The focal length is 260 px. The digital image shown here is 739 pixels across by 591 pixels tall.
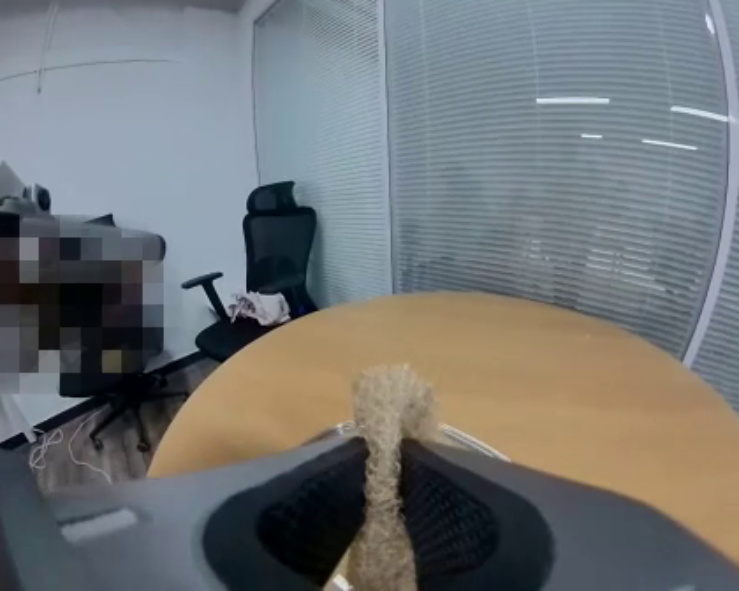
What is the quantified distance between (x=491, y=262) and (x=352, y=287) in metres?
0.748

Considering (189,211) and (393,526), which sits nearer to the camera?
(393,526)

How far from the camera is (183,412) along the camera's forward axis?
0.367 m

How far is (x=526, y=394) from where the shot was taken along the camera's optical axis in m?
0.367

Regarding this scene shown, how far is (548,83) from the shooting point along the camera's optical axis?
55.9cm

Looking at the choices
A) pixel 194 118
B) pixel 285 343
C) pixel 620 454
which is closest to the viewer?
pixel 620 454

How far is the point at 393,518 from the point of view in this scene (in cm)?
9.1

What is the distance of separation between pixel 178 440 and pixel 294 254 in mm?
1220

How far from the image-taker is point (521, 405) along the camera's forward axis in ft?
1.141

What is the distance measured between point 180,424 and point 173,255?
5.626ft

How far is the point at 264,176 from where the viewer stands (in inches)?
66.65

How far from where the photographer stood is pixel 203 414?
36.5 centimetres

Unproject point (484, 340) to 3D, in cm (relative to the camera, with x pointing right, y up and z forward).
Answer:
(25.2, -9.8, 54.5)

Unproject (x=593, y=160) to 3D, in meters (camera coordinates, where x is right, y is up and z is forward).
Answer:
(0.610, 0.384, 0.550)

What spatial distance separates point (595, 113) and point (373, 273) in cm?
104.5

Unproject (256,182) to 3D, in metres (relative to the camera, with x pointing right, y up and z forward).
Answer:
(-0.836, 0.833, 1.816)

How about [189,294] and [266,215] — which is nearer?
[266,215]

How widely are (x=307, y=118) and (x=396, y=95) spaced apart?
590 millimetres

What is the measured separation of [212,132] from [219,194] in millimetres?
433

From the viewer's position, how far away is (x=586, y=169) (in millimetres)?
570

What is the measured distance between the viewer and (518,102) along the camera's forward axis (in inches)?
25.17

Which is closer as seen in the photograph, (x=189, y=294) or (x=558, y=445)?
(x=558, y=445)

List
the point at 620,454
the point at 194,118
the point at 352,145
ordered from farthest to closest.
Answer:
the point at 194,118 → the point at 352,145 → the point at 620,454
